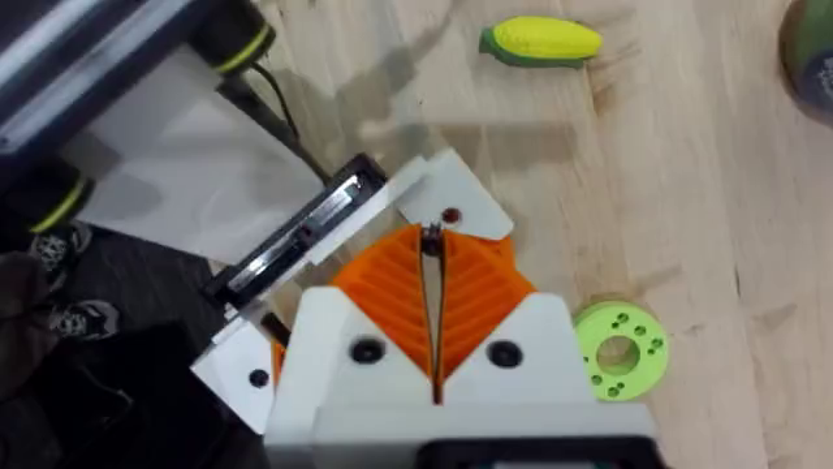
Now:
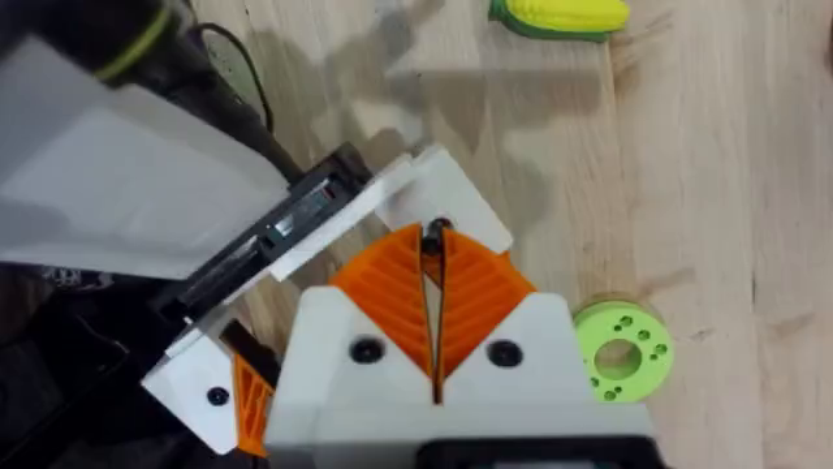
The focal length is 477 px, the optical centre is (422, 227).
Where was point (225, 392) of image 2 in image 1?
[265, 375]
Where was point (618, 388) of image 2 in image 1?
[621, 384]
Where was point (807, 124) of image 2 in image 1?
[768, 130]
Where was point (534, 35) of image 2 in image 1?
[520, 64]
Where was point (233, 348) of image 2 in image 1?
[272, 334]
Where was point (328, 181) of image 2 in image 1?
[356, 177]
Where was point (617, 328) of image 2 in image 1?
[615, 325]
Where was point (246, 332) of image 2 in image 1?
[280, 322]
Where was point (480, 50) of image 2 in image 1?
[474, 79]
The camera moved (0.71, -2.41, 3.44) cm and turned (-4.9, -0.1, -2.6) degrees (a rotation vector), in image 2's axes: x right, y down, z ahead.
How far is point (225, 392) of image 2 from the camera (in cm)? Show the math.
Same point in image 1: (265, 375)
Lens distortion: small
Without the rotation = (265, 375) rotated by (4.9, 0.1, 2.6) degrees = (264, 324)
Parallax in y = 324 - 392 = -68 px
Pixels from centre = 324 - 227 = 97 px
Depth = (focal length · move down - pixels from centre · move ahead) / parallax = (477 · (-2.41) - 97 · 3.44) / (-68) = (-1149.57 - 333.68) / (-68) = -1483.25 / (-68) = 21.8 cm
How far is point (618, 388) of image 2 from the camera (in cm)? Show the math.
Same point in image 1: (621, 384)
Lens distortion: small
Without the rotation = (621, 384) rotated by (4.9, 0.1, 2.6) degrees = (611, 349)
Parallax in y = 349 - 388 = -39 px
Pixels from centre = 349 - 227 = 122 px
Depth = (focal length · move down - pixels from centre · move ahead) / parallax = (477 · (-2.41) - 122 · 3.44) / (-39) = (-1149.57 - 419.68) / (-39) = -1569.25 / (-39) = 40.2 cm
